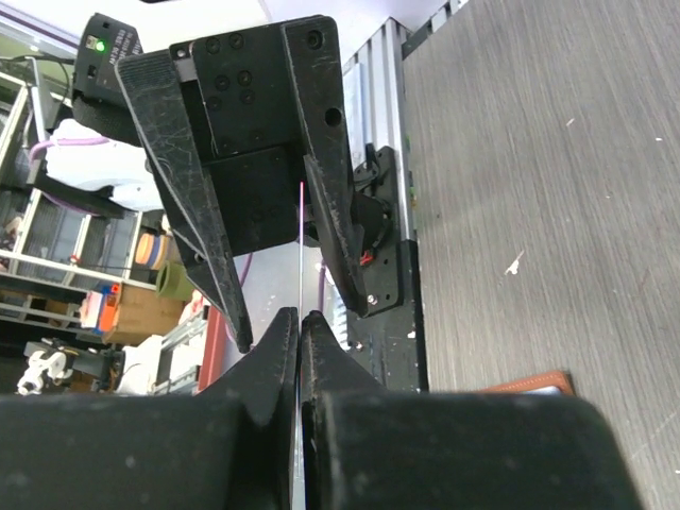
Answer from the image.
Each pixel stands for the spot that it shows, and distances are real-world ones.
Straight-line distance, the point at 7,136 to the point at 137,292: 160.9 cm.
Straight-line distance, the point at 588,30 to the point at 6,150: 409.0 cm.
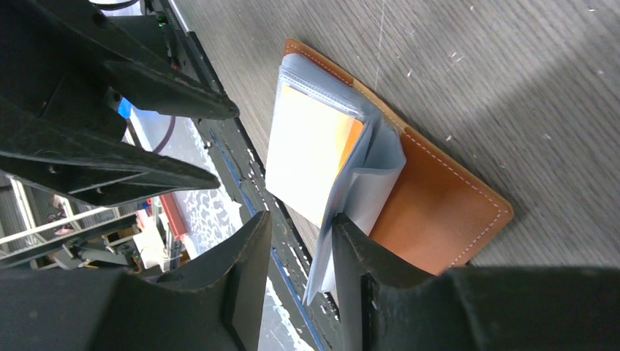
Straight-line distance, the point at 346,329 to the point at 289,238: 20.7 cm.
Straight-line distance, the point at 616,202 to the point at 123,67: 21.5 cm.
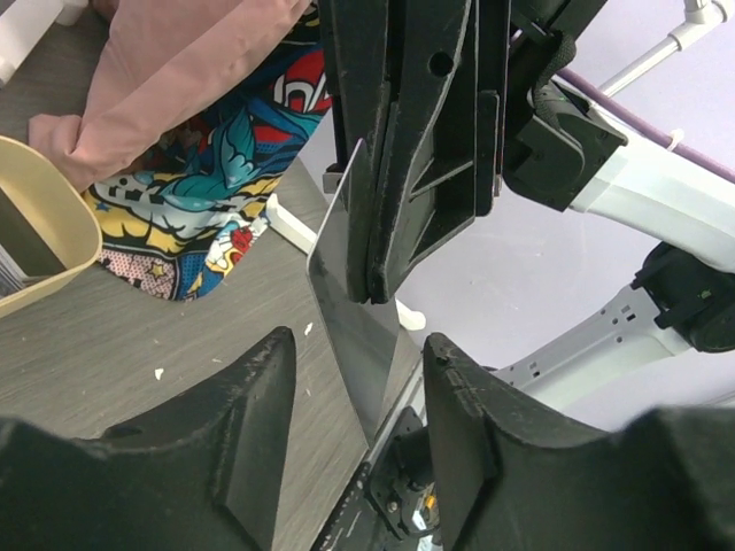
Straight-line distance, the point at 155,224 to the point at 565,114: 32.7 cm.
Straight-line distance, the point at 681,281 to the point at 115,370: 45.1 cm.
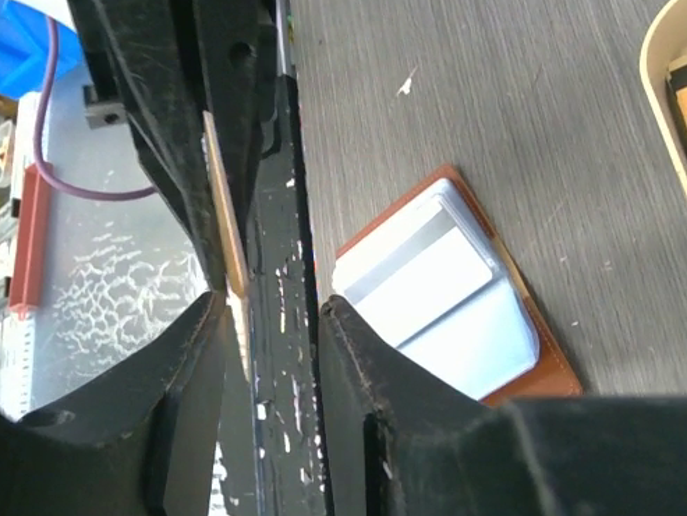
Straight-line distance, the point at 261,310 to the point at 199,17: 32.4 cm.
Straight-line distance, the point at 551,314 to the point at 3,200: 329.3 cm.
